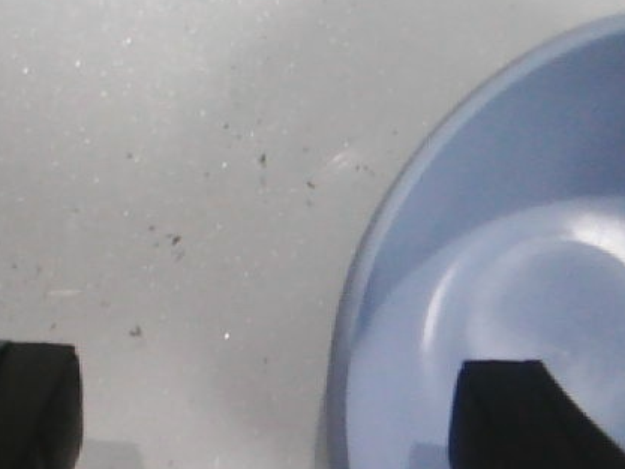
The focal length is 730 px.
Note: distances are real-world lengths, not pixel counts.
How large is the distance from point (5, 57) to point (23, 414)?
10.3 cm

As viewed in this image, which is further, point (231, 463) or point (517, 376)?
point (231, 463)

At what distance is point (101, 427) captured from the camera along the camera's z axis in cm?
16.8

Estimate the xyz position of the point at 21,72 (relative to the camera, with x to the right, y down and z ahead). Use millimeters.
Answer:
(-66, -37, 166)

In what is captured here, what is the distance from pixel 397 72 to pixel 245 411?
0.089m

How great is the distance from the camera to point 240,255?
0.173 m

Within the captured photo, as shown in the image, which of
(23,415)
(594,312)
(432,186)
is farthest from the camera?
(594,312)

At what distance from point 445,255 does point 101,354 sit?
8.5 centimetres

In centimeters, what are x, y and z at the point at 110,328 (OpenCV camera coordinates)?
(-4.7, 2.2, 16.8)

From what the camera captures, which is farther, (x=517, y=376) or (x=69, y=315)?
(x=69, y=315)

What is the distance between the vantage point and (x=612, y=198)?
0.178 m

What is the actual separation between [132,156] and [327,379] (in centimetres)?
7.0

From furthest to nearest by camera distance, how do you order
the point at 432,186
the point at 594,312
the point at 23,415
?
the point at 594,312 > the point at 432,186 > the point at 23,415

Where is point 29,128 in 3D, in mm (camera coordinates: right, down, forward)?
(-65, -24, 166)

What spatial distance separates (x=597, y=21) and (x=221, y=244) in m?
0.106

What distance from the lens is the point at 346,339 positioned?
0.448 feet

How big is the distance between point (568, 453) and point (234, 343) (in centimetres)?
9.7

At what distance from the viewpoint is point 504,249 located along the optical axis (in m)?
0.183

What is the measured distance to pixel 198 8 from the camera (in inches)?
6.80

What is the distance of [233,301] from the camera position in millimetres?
173

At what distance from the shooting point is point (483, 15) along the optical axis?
18.3 cm

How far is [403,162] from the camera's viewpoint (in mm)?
179

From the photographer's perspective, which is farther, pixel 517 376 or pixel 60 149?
pixel 60 149
